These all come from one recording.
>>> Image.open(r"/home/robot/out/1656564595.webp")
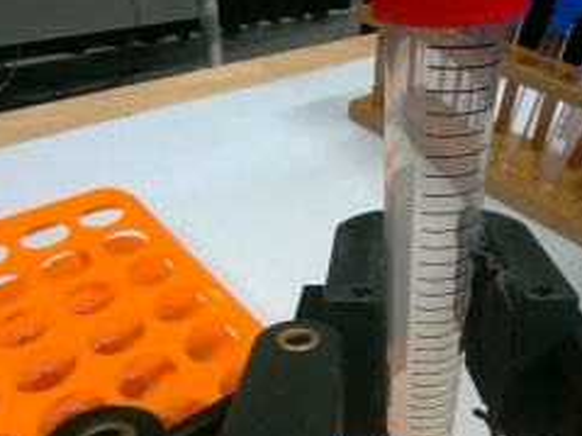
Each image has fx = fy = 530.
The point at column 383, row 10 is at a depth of 6.7 cm.
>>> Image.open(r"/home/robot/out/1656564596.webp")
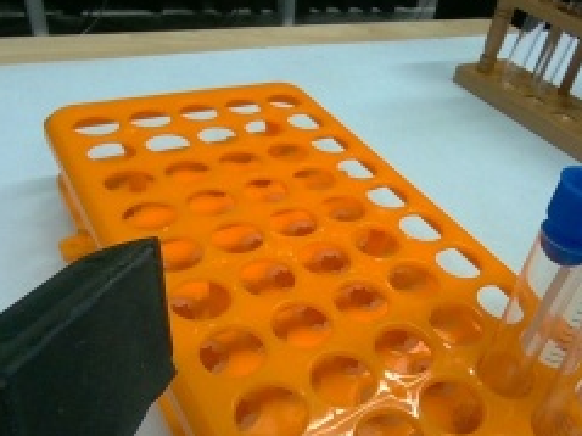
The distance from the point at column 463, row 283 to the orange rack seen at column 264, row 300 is 7.0 cm.
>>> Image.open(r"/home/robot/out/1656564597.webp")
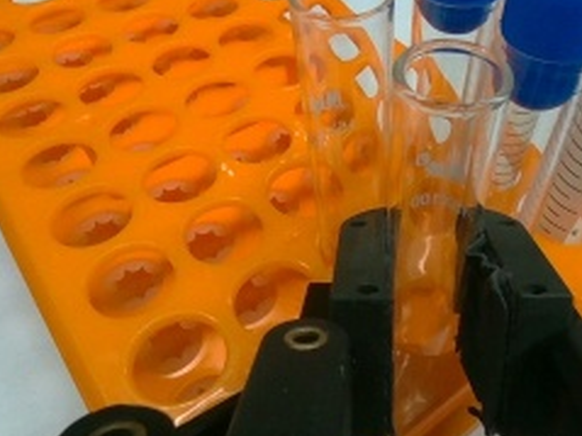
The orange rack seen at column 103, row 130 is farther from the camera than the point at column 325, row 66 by 6.8 cm.
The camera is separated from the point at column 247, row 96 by 15.9 cm.
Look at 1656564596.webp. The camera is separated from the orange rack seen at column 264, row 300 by 16.8 cm.
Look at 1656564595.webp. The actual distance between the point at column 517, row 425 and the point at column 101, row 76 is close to 212.2 cm.
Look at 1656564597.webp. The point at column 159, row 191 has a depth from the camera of 14.2 cm.
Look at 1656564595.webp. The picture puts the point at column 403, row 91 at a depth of 7.0 cm.
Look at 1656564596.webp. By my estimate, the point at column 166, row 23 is 212.4 cm from the camera.
